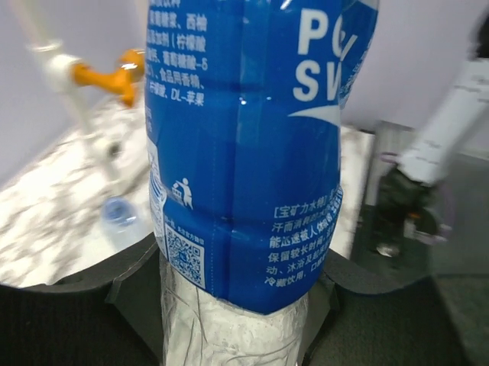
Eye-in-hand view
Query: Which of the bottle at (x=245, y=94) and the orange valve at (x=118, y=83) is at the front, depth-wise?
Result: The bottle.
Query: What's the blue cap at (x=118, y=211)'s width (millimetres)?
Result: 42 mm.
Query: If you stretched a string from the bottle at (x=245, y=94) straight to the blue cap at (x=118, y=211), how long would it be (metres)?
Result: 0.395 m.
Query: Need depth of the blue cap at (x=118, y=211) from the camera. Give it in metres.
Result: 0.405 m.
